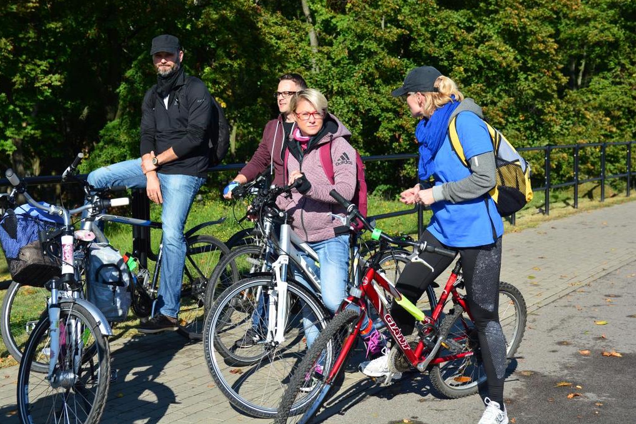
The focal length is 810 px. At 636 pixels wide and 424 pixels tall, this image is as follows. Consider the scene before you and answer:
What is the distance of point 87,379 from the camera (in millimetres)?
4219

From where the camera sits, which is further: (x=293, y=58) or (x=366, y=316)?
(x=293, y=58)

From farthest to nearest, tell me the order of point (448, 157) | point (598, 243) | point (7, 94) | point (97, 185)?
point (7, 94)
point (598, 243)
point (97, 185)
point (448, 157)

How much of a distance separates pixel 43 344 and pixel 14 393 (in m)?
1.10

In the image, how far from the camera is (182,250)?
6.06 metres

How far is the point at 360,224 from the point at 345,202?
0.22 meters

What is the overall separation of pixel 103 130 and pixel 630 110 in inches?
706

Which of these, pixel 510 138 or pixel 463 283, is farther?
pixel 510 138

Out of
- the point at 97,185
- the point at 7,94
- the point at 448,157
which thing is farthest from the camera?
the point at 7,94

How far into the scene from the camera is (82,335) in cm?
421

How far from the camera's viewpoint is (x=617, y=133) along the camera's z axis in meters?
28.2

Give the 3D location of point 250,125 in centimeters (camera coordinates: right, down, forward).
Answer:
(-224, -288, 2687)

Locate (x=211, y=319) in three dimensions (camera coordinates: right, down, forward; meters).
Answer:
(-0.62, 0.63, 4.70)

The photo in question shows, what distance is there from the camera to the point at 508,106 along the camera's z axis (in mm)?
27049

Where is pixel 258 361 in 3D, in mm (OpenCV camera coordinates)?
(-383, 963, 5172)

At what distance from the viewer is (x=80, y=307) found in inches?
165

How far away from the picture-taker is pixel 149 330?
5.99m

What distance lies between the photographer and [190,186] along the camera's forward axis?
20.0 feet

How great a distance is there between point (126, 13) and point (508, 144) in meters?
21.0

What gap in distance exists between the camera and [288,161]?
208 inches

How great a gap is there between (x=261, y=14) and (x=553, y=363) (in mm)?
21760

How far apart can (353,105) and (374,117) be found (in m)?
1.34

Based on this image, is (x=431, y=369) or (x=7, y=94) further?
(x=7, y=94)
